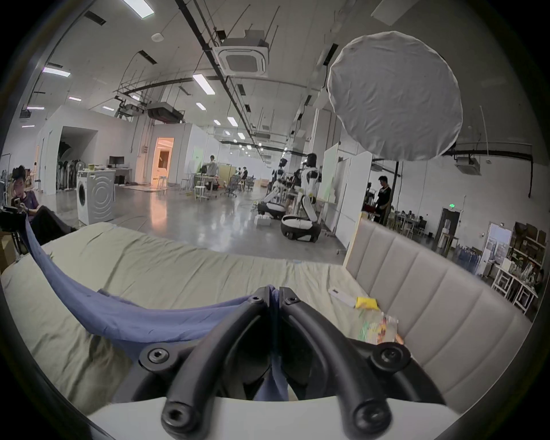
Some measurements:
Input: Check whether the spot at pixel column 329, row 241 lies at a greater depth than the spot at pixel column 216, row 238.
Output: yes
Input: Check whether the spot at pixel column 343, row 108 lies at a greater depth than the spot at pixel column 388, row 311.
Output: yes
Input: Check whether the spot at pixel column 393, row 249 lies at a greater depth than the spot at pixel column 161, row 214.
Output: no
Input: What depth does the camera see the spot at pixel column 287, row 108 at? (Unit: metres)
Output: 6.14 m
